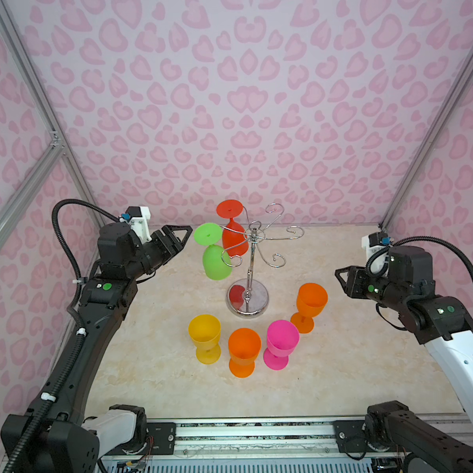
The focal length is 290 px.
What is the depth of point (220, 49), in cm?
79.5
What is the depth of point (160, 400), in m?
0.814
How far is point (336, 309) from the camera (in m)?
0.991
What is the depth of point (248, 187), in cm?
112.8
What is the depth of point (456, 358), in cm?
43.8
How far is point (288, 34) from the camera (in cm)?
76.9
